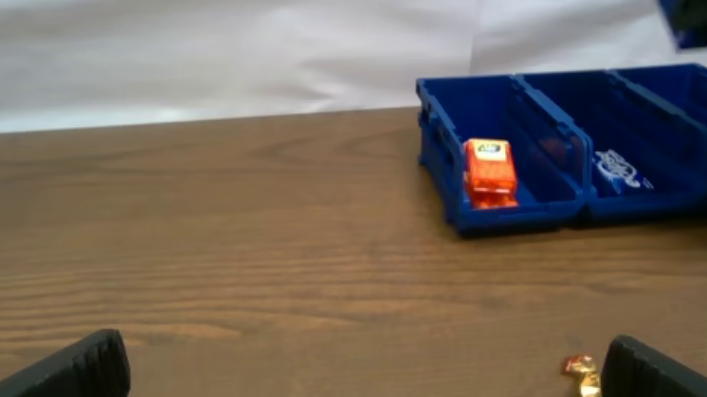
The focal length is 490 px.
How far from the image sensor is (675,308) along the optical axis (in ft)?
1.09

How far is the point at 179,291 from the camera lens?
1.190 feet

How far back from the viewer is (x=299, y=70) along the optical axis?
23.32 inches

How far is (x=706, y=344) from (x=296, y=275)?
274mm

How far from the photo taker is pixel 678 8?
0.34m

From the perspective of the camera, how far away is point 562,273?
36.6 centimetres

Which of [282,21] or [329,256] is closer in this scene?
[329,256]

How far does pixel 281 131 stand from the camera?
58.7 centimetres

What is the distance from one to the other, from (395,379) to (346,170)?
0.25 meters

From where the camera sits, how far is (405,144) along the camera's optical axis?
54.7 cm

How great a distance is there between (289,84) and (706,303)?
0.47m

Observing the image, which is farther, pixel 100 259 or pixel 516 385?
pixel 100 259

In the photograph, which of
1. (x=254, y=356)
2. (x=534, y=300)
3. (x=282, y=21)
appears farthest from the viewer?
(x=282, y=21)

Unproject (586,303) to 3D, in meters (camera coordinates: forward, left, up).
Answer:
(0.340, -0.161, -0.073)

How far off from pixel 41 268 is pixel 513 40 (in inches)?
21.48

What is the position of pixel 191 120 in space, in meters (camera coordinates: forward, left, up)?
(0.619, 0.204, 0.099)

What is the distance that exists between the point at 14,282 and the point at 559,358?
1.287 feet

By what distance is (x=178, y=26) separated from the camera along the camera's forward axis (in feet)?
1.82

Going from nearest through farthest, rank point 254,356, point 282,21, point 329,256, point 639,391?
point 639,391 → point 254,356 → point 329,256 → point 282,21

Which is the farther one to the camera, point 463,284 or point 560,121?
point 560,121

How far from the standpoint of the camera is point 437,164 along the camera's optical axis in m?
0.44

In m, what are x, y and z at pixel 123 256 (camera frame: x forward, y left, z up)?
(0.397, 0.185, -0.047)

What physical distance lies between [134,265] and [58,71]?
328 mm
